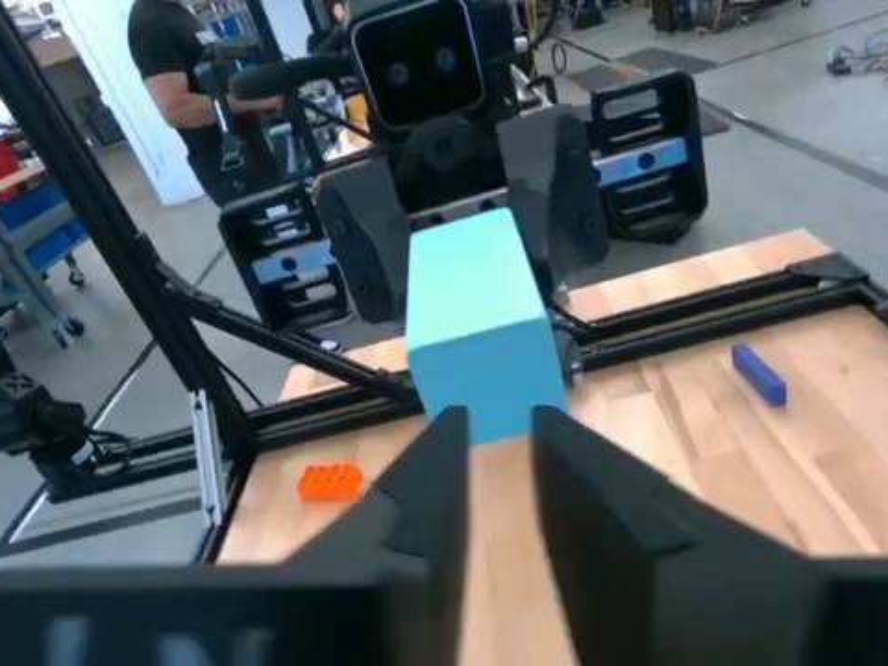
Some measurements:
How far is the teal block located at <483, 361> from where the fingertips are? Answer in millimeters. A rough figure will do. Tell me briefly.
The teal block located at <483, 361> sits 17mm from the gripper's fingertips.
